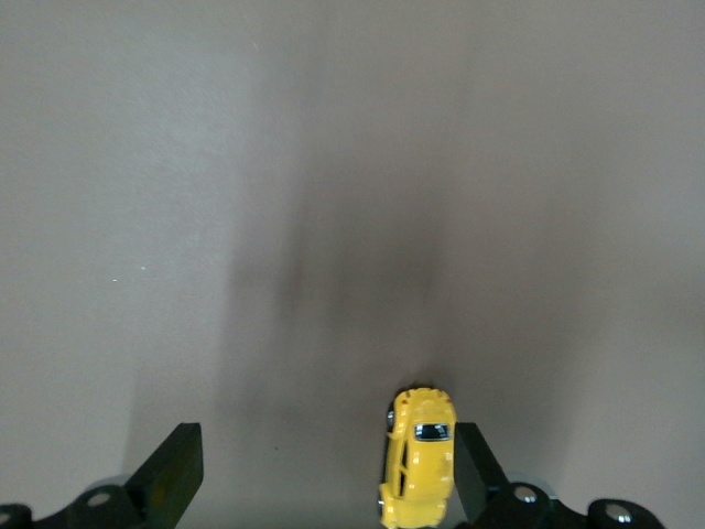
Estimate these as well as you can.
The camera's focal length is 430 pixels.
Input: How much farther from the camera is the surface at (x=67, y=198) than the surface at (x=133, y=503)?
(A) 0.220 m (B) 0.358 m (C) 0.135 m
Output: C
Input: How far into the scene is the yellow beetle car at (x=419, y=457), counting from the camera?
(A) 0.281 m (B) 0.087 m (C) 0.156 m (D) 0.505 m
Output: A
Input: Which is closer to where the photo was taken from, the surface at (x=280, y=217) or the surface at (x=600, y=402)?
(A) the surface at (x=280, y=217) (B) the surface at (x=600, y=402)
Output: A
Input: Work out how far the surface at (x=25, y=216) is from the camera's viewpoint.
(A) 0.145 m (B) 0.242 m
Output: B
Input: distance from camera to the surface at (x=53, y=283)?
(A) 0.250 m (B) 0.458 m
Output: A
Input: What's the distance to the surface at (x=332, y=35) from the camera position?
(A) 0.169 m (B) 0.399 m (C) 0.110 m (D) 0.260 m
Output: D
